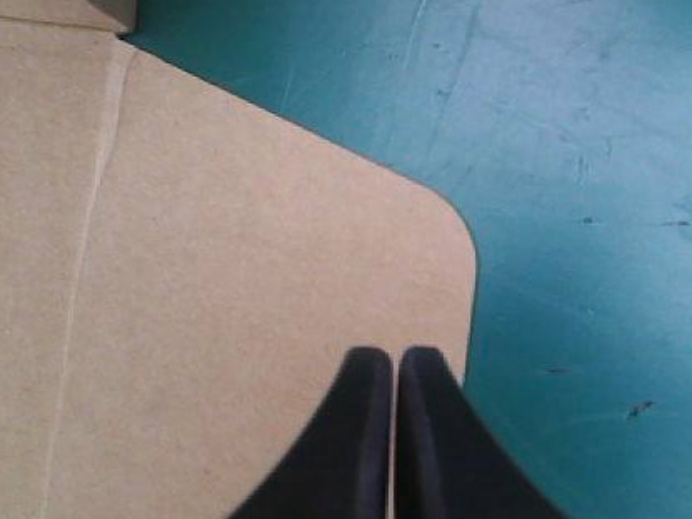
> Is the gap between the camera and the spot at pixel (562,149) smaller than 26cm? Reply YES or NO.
YES
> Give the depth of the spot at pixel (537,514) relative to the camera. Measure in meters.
approximately 0.079m
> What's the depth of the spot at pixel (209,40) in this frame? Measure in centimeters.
approximately 20.2cm
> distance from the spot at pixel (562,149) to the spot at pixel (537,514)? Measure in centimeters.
approximately 11.9cm
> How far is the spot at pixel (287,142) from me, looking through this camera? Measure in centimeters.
approximately 19.6cm
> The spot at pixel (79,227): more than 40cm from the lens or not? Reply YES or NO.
NO
